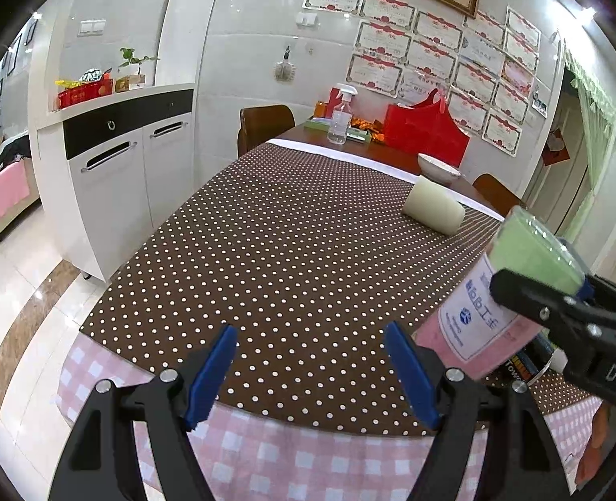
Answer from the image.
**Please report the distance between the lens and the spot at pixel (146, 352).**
Around 5.7 inches.

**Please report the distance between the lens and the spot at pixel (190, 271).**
Around 8.8 inches.

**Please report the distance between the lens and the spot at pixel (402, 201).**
Around 19.0 inches.

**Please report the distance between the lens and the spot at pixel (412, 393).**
Around 3.1 inches.

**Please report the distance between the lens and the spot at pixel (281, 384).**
Around 6.2 inches.

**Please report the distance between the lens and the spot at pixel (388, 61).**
Around 36.6 inches.

